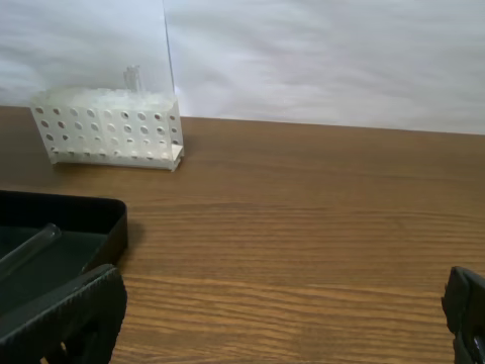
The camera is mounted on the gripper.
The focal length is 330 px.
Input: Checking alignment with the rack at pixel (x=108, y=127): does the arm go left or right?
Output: Left
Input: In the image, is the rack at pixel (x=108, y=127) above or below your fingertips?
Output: Above
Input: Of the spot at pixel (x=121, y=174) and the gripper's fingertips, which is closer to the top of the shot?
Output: The spot at pixel (x=121, y=174)
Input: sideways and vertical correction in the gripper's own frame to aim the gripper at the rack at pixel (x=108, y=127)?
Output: 24.0cm to the left; 6.7cm down
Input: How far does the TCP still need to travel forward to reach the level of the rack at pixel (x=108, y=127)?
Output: 34.6cm
